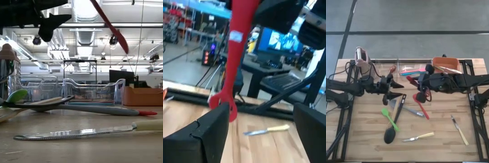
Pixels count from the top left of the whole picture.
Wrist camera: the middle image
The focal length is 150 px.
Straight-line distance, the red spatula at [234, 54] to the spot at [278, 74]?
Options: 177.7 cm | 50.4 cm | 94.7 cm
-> 94.7 cm
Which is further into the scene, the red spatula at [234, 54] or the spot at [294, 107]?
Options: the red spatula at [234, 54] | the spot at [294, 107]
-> the red spatula at [234, 54]
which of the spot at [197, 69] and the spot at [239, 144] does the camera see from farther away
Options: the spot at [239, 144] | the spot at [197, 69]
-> the spot at [197, 69]
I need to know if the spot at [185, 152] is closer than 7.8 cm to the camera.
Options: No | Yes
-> Yes
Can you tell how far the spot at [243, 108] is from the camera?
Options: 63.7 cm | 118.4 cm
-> 63.7 cm
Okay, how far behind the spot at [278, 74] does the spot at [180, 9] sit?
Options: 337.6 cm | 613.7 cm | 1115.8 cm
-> 337.6 cm
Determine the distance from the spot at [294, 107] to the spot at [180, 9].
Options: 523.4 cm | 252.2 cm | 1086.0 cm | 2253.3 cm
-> 523.4 cm
